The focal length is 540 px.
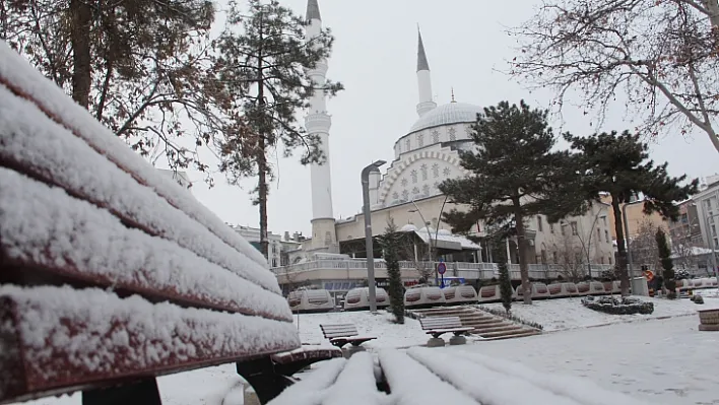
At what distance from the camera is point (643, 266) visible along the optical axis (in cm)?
3850

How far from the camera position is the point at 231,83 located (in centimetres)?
936

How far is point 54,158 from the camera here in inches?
31.4

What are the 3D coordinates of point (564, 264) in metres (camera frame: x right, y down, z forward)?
(16.87, 5.11, 44.47)

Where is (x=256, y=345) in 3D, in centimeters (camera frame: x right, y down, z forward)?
(-32, 44, 166)

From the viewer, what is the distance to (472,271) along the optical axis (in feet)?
119

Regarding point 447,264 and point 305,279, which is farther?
point 447,264

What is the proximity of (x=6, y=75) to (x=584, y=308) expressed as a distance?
27.6 meters

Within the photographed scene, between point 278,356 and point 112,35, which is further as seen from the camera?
point 112,35

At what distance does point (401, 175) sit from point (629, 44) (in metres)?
54.1

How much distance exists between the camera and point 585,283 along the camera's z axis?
1258 inches

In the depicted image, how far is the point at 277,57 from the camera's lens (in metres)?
18.0

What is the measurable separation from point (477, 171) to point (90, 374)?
25.7 m

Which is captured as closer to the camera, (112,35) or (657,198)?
(112,35)

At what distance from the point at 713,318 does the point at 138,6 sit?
1329 cm

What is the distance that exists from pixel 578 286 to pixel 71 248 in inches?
1319

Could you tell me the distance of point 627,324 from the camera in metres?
19.9

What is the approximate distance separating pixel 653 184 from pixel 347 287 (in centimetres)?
1771

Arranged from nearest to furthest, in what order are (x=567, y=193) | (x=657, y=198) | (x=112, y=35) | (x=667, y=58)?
(x=112, y=35), (x=667, y=58), (x=567, y=193), (x=657, y=198)

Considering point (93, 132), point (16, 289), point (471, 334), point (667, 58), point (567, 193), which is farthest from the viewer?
point (567, 193)

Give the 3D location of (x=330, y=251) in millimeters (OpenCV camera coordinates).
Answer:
(-2659, 4478, 49562)

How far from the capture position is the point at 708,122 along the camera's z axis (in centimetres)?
855

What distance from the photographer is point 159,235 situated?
3.61 ft
